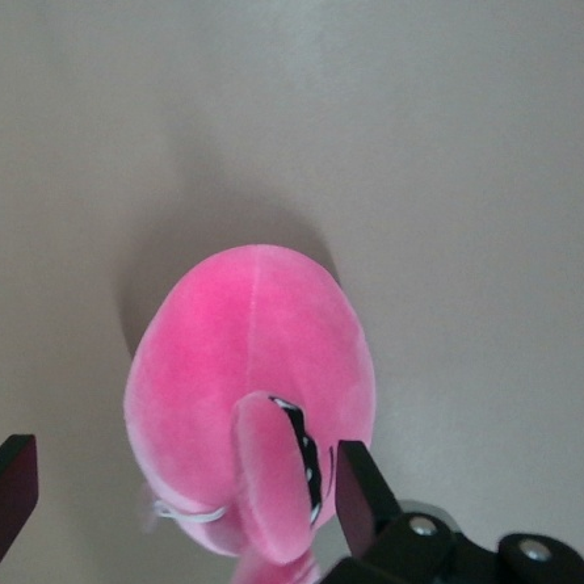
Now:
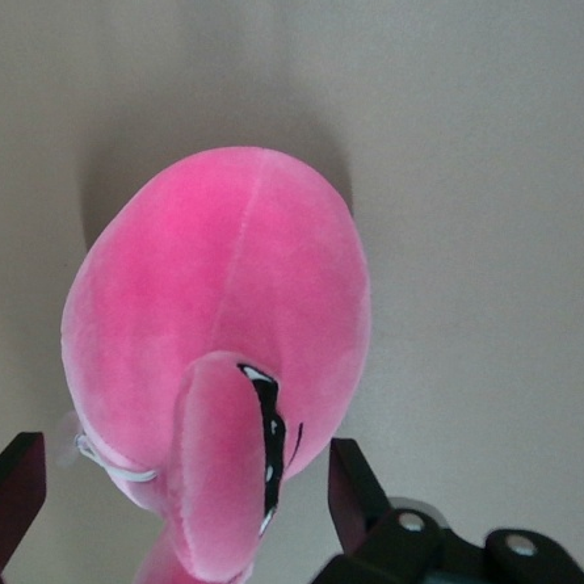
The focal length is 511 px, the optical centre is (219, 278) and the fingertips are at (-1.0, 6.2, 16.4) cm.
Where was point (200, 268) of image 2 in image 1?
[227, 340]
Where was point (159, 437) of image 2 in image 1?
[223, 477]
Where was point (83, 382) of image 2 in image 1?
[153, 450]
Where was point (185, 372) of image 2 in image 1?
[233, 411]
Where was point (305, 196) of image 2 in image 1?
[295, 273]
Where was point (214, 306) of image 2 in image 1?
[243, 366]
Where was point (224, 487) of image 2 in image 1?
[275, 476]
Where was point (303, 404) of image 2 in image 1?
[329, 431]
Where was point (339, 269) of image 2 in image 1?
[333, 322]
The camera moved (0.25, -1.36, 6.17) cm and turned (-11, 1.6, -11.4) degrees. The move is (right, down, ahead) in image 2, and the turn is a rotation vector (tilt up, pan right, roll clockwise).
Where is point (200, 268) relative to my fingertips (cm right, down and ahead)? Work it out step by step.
In image 1: (227, 340)
Lens distortion: small
Without the rotation = (227, 340) rotated by (11, -1.6, 11.4) degrees = (210, 241)
Shift in y = 241 - 268 = -27 px
Pixels from centre = 241 - 278 = -37 px
Depth = (focal length · move down - pixels from centre · move ahead) / shift = (511 · (-1.36) - (-37) · 6.17) / (-27) = (-694.96 - (-228.29)) / (-27) = -466.67 / (-27) = 17.3 cm
Right of the camera = (x - centre x) · depth / focal length = (200 - 219) · 17.3 / 511 = -0.6 cm
Down from the camera = (y - centre y) · depth / focal length = (268 - 278) · 17.3 / 511 = -0.3 cm
From the fingertips = (right, down, depth) - fingertips = (-0.6, -0.3, 17.3) - (-1.0, 6.2, 16.4) = (0.4, -6.5, 0.9) cm
Between the fingers? no
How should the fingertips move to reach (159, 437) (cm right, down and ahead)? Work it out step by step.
In image 1: (223, 477)
Lens distortion: small
Without the rotation = (223, 477) rotated by (11, -1.6, 11.4) degrees = (181, 367)
Shift in y = 367 - 437 = -70 px
Pixels from centre = 367 - 278 = 89 px
Depth = (focal length · move down - pixels from centre · move ahead) / shift = (511 · (-1.36) - 89 · 6.17) / (-70) = (-694.96 - 549.13) / (-70) = -1244.09 / (-70) = 17.8 cm
Right of the camera = (x - centre x) · depth / focal length = (159 - 219) · 17.8 / 511 = -2.1 cm
Down from the camera = (y - centre y) · depth / focal length = (437 - 278) · 17.8 / 511 = 5.5 cm
From the fingertips = (right, down, depth) - fingertips = (-2.1, 5.5, 17.8) - (-1.0, 6.2, 16.4) = (-1.1, -0.7, 1.4) cm
Between the fingers? maybe
